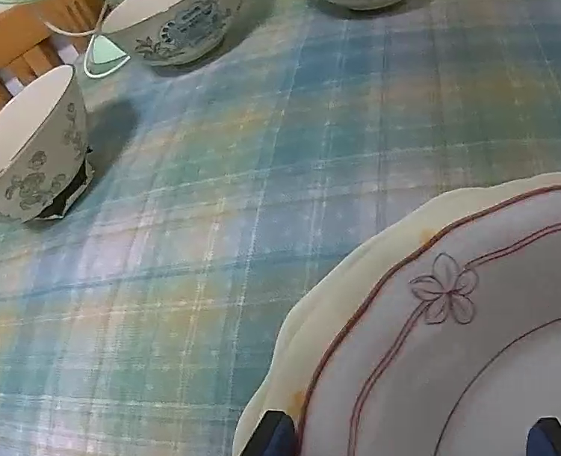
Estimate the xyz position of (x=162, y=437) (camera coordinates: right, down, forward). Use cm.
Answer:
(-5.6, 8.7, 18.2)

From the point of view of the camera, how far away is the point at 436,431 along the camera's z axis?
0.369ft

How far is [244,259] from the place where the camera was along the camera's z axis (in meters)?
0.221

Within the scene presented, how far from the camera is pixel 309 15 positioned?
360mm

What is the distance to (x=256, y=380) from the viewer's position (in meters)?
0.181

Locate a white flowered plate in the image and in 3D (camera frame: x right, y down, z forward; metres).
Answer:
(556, 320), at (0.081, 0.026, 0.117)

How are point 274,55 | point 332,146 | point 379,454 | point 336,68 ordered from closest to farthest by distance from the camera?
point 379,454, point 332,146, point 336,68, point 274,55

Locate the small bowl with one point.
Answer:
(22, 152)

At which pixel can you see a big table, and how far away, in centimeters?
[481, 96], 23.4 centimeters

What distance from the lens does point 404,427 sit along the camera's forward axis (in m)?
0.110

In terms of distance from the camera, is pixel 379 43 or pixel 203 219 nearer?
pixel 203 219

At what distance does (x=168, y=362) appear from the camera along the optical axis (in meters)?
0.203

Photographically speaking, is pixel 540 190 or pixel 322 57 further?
pixel 322 57

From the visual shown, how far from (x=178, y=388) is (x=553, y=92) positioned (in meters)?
0.248

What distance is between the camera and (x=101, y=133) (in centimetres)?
36.5

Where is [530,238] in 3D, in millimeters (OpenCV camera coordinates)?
(72, 2, 119)

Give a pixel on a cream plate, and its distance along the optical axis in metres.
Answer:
[287,335], 0.141 metres

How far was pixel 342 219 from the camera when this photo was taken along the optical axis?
8.40 inches

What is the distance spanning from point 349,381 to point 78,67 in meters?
0.536

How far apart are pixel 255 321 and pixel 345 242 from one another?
0.174ft

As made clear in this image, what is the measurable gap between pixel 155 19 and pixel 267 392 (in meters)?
0.275
